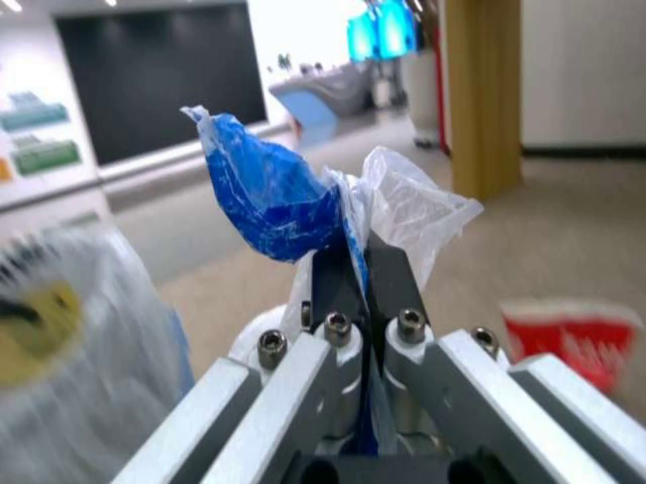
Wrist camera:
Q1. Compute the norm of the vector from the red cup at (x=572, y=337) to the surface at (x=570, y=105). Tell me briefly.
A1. 124 cm or so.

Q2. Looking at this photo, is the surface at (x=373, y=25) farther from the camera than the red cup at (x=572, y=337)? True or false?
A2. True

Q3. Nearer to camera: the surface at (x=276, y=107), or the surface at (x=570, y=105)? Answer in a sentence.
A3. The surface at (x=570, y=105) is in front.

